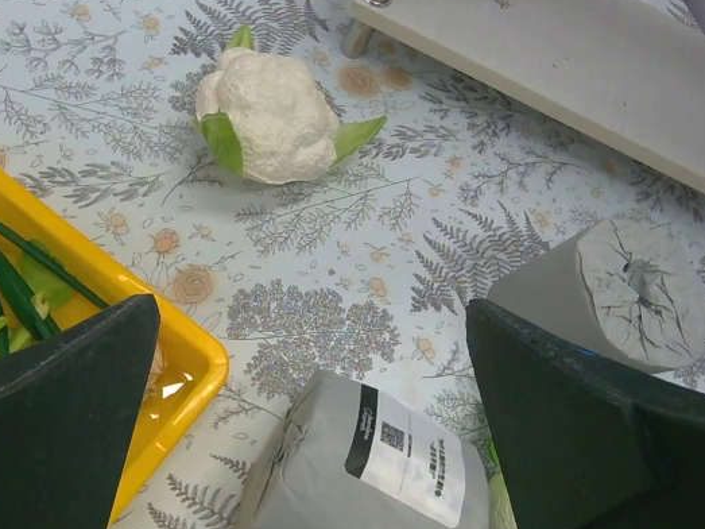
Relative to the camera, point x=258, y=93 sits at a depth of 35 cm.
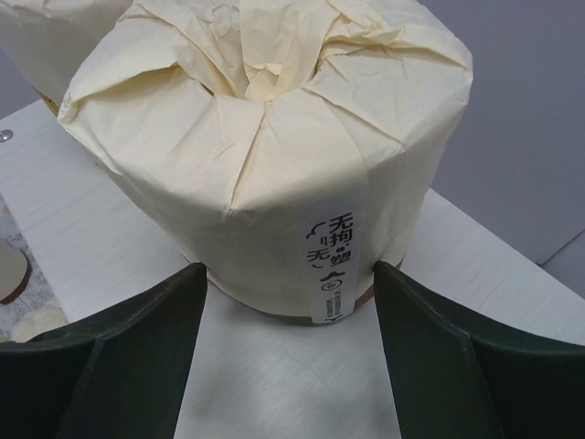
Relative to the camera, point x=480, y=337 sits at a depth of 7 cm.
